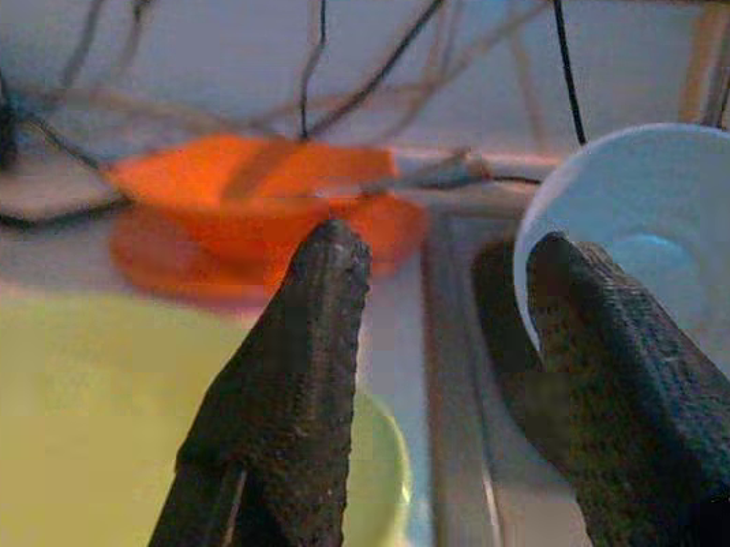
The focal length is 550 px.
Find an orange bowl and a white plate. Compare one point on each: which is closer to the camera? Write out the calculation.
Orange bowl: at (272, 184), depth ≈ 45.3 cm
White plate: at (692, 206), depth ≈ 32.1 cm
Compare the depths: 32.1 < 45.3
Answer: white plate
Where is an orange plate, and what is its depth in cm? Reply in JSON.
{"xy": [158, 259], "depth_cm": 35.5}
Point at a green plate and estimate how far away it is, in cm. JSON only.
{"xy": [81, 389], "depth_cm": 24.6}
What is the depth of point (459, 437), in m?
0.24
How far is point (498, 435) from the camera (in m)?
0.24
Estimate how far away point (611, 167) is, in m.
0.32
